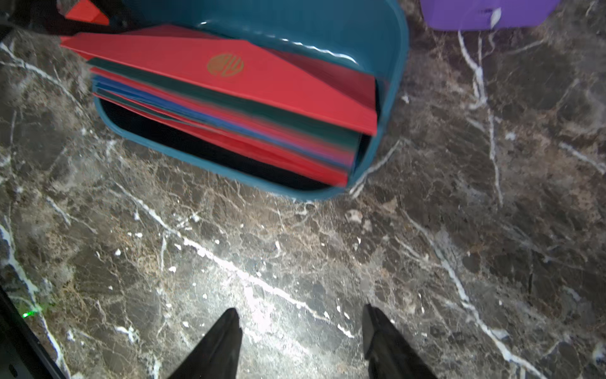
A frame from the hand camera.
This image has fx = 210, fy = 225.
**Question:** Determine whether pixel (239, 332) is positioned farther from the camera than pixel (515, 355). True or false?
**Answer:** false

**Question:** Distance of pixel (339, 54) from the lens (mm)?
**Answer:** 220

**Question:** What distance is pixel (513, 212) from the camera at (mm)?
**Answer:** 196

